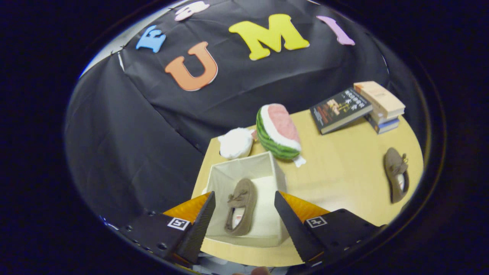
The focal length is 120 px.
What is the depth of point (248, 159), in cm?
33.2
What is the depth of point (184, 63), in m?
0.52
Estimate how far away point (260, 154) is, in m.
0.31
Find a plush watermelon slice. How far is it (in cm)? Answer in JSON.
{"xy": [277, 133], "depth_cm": 40.2}
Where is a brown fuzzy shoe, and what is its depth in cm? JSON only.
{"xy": [242, 201], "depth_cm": 34.5}
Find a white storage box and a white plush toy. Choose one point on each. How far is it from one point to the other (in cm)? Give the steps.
White storage box: pixel (257, 167), depth ≈ 36.4 cm
White plush toy: pixel (237, 140), depth ≈ 50.6 cm
Gap in the image plane ≈ 11.7 cm
Depth gap = 50.6 - 36.4 = 14.2 cm
Total distance = √(gap in the image plane² + depth gap²) = √(11.7² + 14.2²) = 18.4 cm
